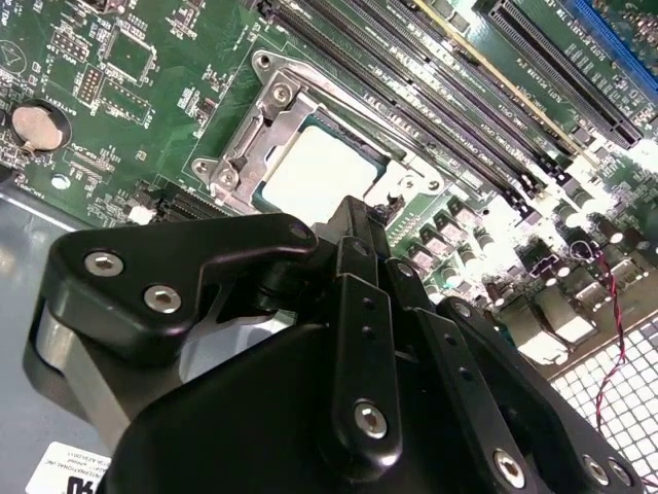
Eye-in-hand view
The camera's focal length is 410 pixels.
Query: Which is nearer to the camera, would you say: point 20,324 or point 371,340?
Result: point 371,340
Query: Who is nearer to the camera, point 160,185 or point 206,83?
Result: point 206,83
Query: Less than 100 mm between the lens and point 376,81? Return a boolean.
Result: false
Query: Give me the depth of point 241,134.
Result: approx. 176 mm
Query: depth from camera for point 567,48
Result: approx. 160 mm
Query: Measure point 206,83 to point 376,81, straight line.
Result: approx. 71 mm
